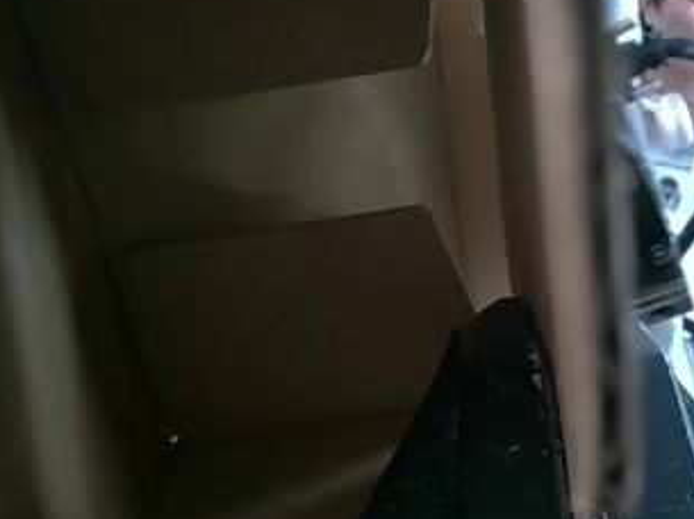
how far away is the spot at column 312, row 126 from the camera in this shot
A. 17.3 cm
B. 10.6 cm
A
how far away is the spot at column 67, row 87 from the camera in this shot
A. 15.1 cm
B. 25.5 cm
A
how far away is the spot at column 415, row 192 from the camera in this shot
A. 32.0 cm
B. 18.4 cm
C. 55.6 cm
D. 10.6 cm
B
how far away is the spot at column 410, row 160 from the camera in this shot
A. 8.4 cm
B. 39.2 cm
C. 3.9 cm
D. 18.2 cm
D
how far away is the spot at column 463, row 445 from the camera in this shot
A. 3.5 cm
B. 1.7 cm
C. 7.1 cm
C
